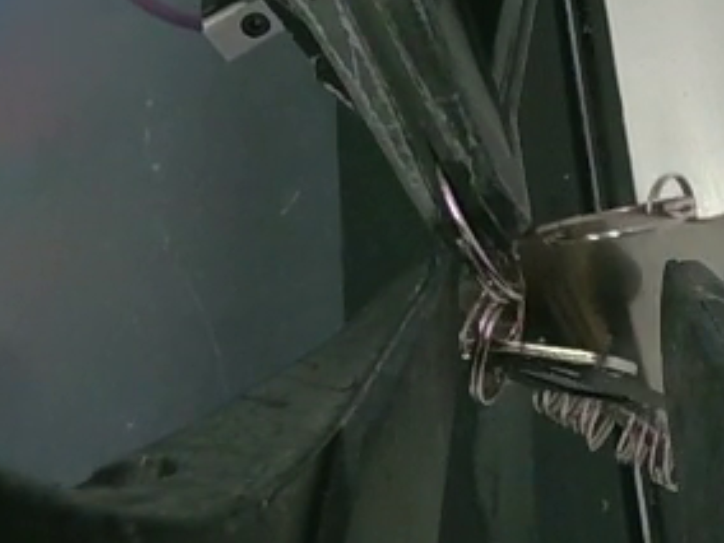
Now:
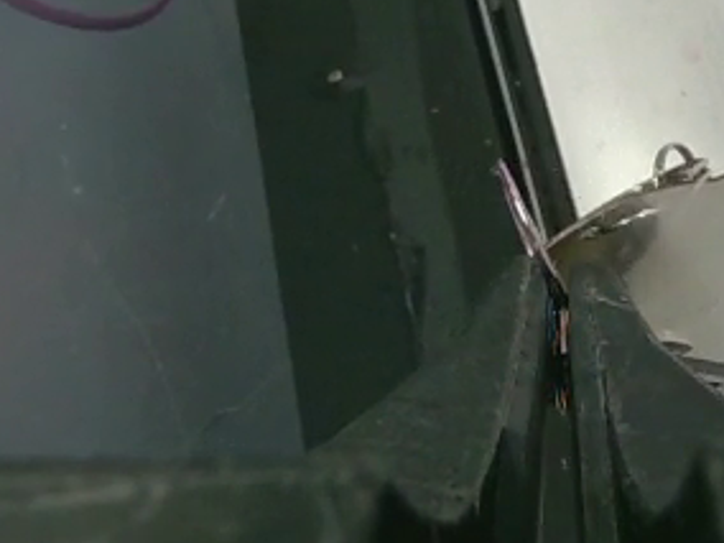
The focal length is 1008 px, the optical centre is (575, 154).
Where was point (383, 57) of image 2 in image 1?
hidden
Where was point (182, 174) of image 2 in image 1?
[260, 166]
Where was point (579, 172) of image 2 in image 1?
hidden
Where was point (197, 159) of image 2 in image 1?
[277, 153]
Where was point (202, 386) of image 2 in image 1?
[257, 376]
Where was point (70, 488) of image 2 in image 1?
on the gripper
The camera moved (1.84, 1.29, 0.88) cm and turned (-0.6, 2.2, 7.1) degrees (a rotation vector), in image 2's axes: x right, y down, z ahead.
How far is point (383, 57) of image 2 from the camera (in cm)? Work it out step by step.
Same point in image 1: hidden, so can't triangulate
Estimated depth: about 48.5 cm
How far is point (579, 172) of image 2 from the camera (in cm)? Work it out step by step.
Same point in image 1: hidden, so can't triangulate
Estimated depth: about 42.2 cm
